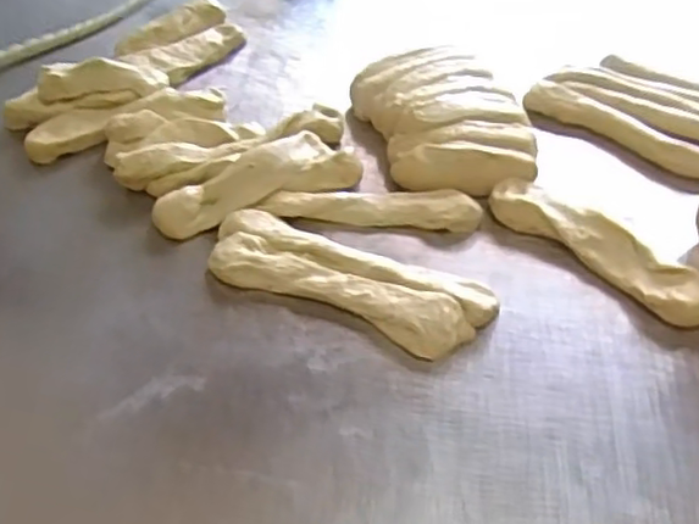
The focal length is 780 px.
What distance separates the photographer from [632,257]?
0.559 meters

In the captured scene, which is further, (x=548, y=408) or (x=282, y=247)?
(x=282, y=247)

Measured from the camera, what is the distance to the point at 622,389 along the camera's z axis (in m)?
0.503

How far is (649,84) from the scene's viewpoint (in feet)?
2.310

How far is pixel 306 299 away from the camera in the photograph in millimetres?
546

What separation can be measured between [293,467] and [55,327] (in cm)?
20.1

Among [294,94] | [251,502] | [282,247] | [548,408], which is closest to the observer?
[251,502]

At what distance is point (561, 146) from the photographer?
695 millimetres

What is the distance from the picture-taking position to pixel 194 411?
48.5 cm

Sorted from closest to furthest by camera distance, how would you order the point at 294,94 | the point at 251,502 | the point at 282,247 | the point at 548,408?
the point at 251,502 → the point at 548,408 → the point at 282,247 → the point at 294,94

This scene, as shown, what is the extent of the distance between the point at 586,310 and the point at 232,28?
451mm

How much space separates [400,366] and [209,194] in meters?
0.205

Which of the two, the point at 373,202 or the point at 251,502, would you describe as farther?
the point at 373,202

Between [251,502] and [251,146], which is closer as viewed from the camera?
[251,502]

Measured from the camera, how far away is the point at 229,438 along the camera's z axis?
472mm

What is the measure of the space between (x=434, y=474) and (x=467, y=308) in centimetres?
11.8

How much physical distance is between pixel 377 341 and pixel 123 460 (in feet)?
0.596

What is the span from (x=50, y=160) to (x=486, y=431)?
1.399 feet

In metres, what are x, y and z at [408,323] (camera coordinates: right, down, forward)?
(0.038, 0.041, 0.520)

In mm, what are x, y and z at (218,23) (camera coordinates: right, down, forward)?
(-137, -248, 803)

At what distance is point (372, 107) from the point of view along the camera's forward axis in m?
0.682

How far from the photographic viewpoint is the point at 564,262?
1.916 feet

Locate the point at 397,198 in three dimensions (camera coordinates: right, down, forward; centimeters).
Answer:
(3.5, -4.9, 60.6)
